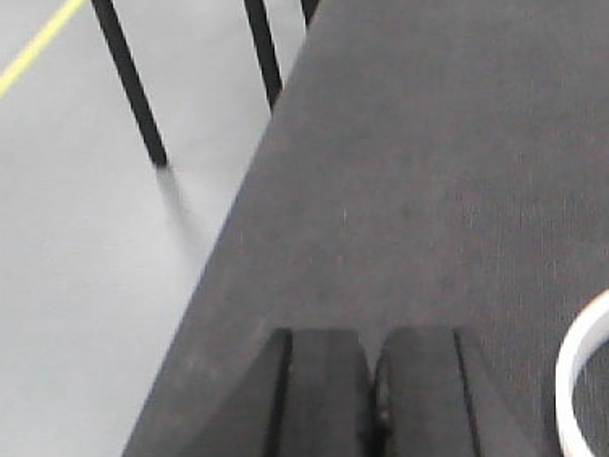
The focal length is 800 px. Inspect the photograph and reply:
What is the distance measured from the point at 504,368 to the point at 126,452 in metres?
0.21

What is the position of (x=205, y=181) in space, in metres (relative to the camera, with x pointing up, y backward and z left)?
(0.123, -2.078, 0.253)

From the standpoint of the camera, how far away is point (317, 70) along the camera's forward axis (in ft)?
2.38

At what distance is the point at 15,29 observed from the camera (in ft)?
9.77

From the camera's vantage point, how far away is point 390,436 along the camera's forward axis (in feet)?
0.29

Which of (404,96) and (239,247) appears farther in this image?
(404,96)

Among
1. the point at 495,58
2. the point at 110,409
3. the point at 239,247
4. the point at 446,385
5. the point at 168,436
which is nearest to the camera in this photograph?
the point at 446,385

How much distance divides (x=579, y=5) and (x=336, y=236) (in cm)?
36.6

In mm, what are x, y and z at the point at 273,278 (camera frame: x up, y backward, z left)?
(-32, -531, 20)

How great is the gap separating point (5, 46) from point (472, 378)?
10.070 feet

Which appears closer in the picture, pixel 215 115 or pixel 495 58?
pixel 495 58

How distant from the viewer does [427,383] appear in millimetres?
97

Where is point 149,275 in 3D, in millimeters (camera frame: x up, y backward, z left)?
(-103, -1856, 349)

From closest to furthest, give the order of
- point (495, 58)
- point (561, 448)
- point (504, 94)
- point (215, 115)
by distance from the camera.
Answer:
point (561, 448) → point (504, 94) → point (495, 58) → point (215, 115)

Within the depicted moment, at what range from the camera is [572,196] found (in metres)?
0.54

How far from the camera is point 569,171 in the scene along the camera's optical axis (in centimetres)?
55.2

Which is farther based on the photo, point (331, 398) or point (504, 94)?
point (504, 94)

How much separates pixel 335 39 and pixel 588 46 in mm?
237

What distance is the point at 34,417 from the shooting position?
1.61 metres

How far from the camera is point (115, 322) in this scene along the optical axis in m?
1.76

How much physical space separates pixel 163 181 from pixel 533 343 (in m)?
1.74

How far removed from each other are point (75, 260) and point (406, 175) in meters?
1.49

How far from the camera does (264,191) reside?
603 mm
